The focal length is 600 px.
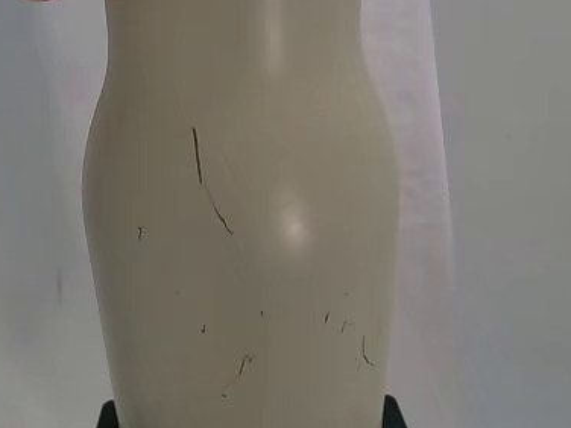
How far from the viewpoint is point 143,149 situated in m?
0.11

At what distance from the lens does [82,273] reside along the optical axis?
1.311ft

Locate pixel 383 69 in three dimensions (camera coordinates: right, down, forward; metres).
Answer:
(0.100, -0.150, 0.634)

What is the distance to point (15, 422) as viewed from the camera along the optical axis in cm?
28.2

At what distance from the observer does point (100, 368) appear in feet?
1.45

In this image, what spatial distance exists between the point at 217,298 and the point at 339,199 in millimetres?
30

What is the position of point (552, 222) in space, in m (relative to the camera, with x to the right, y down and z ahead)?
(0.309, 0.010, 0.730)

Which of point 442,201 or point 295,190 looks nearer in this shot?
point 295,190

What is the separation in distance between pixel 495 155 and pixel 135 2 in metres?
0.68

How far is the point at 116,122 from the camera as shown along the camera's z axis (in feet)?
0.36

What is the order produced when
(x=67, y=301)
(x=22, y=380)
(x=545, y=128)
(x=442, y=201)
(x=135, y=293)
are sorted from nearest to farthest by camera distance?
(x=135, y=293)
(x=22, y=380)
(x=67, y=301)
(x=442, y=201)
(x=545, y=128)

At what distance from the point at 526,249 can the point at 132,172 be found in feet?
2.28

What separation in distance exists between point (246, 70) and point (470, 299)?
68.1 cm

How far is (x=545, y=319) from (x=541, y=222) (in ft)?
0.38

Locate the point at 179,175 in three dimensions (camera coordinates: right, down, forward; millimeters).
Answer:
(-19, -7, 109)

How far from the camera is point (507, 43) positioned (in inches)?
28.66

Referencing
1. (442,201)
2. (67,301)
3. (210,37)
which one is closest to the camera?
(210,37)

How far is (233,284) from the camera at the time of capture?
0.378ft

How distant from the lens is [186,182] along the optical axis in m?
0.11

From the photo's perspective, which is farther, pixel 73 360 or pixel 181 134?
pixel 73 360

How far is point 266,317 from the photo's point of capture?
4.65 inches

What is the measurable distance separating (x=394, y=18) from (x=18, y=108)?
46.2 cm

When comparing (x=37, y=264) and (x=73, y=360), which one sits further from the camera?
(x=73, y=360)
